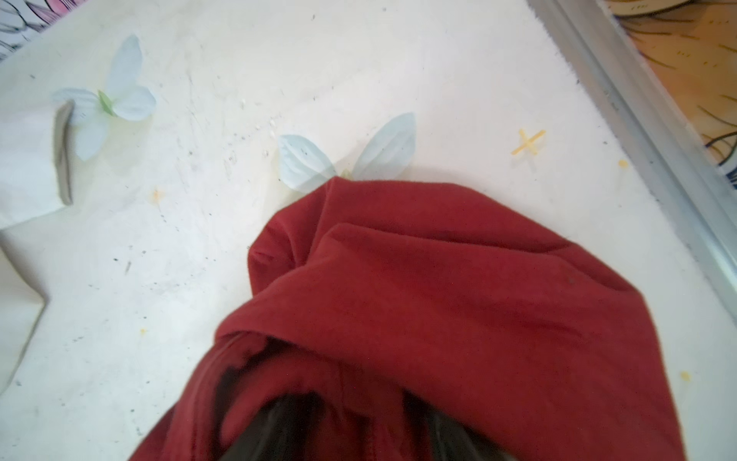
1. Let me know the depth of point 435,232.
Roughly 13.0 cm from the viewpoint.
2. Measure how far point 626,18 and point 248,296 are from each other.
Estimated: 35.6 cm.
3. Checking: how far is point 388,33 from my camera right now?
19.2 cm from the camera.
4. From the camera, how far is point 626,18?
The depth is 20.5 cm.
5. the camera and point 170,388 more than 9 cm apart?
yes
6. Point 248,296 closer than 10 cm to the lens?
no
